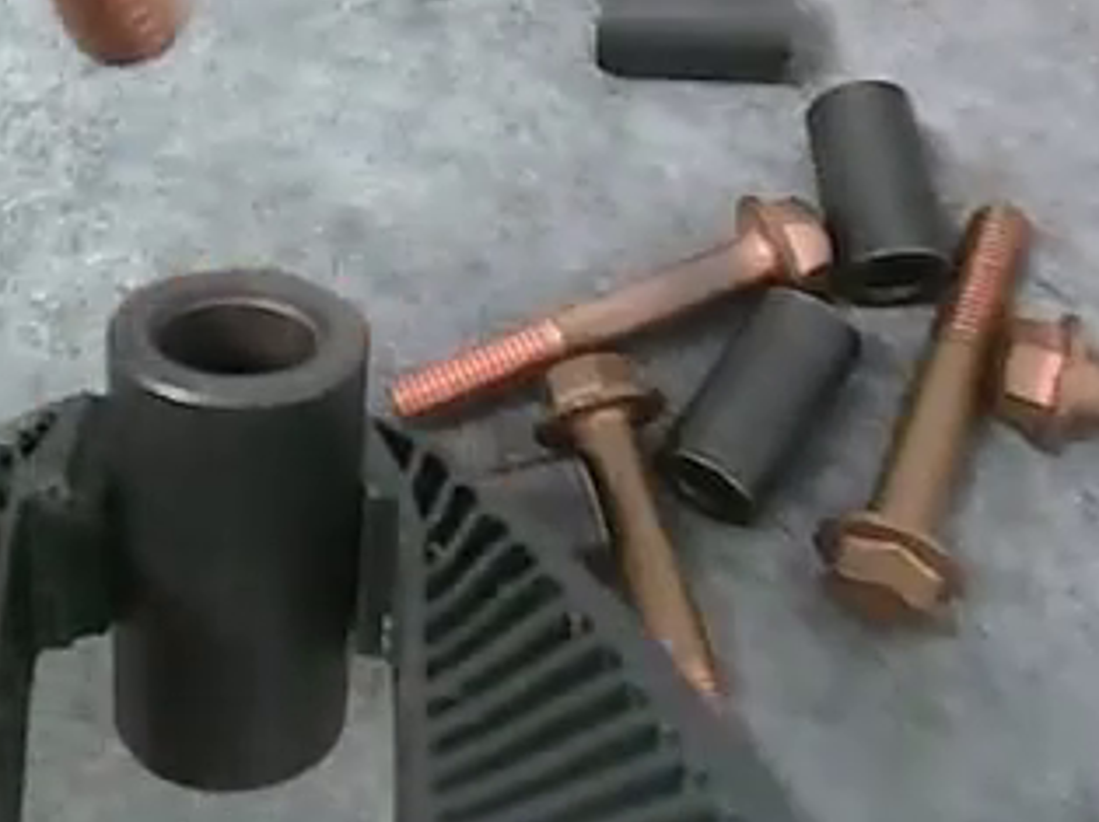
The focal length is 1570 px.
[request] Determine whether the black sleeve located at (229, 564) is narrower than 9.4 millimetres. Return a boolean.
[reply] false
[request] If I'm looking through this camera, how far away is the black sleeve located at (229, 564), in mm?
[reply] about 122 millimetres
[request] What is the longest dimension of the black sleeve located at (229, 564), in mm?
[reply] about 43 millimetres
